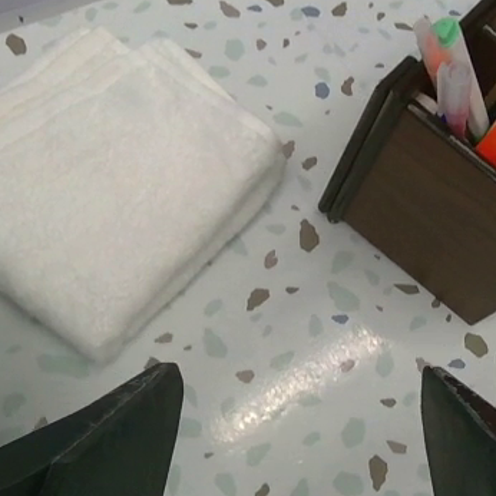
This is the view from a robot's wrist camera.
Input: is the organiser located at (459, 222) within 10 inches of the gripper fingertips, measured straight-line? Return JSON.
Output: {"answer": true}
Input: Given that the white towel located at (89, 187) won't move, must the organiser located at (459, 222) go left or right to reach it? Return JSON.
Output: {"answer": "left"}
